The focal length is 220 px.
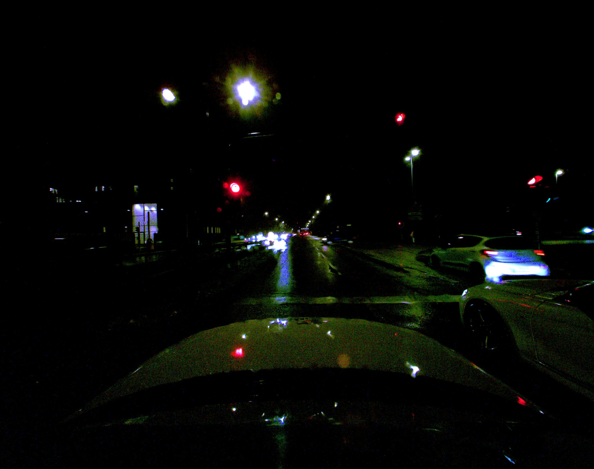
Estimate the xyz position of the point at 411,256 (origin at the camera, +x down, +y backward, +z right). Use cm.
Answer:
(140, -1326, 661)

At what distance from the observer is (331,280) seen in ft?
24.1

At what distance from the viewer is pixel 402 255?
14.4 m

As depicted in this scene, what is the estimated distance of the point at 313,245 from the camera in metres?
26.1

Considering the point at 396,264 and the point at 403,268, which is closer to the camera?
the point at 403,268

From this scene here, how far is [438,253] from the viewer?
8.89m

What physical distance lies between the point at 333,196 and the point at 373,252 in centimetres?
4358

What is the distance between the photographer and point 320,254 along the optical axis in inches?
616

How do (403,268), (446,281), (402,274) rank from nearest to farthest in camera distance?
1. (446,281)
2. (402,274)
3. (403,268)

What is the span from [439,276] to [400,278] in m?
1.41

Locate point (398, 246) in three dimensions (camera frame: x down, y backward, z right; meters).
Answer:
(1.26, -21.10, 9.20)

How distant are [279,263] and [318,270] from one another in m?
2.91

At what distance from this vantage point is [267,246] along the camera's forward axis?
15248 mm

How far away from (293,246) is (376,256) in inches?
1150

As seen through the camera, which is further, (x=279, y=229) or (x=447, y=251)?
(x=279, y=229)

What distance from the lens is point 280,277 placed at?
25.8ft

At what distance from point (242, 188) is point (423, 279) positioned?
24.2 feet

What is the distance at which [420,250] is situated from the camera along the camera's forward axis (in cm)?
1742

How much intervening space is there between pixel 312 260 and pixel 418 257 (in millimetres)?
6546

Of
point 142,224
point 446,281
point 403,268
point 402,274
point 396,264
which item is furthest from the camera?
point 142,224

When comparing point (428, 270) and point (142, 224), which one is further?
point (142, 224)

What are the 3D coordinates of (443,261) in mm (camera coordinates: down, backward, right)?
(1098, -8676, 5543)

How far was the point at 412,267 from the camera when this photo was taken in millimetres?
9463
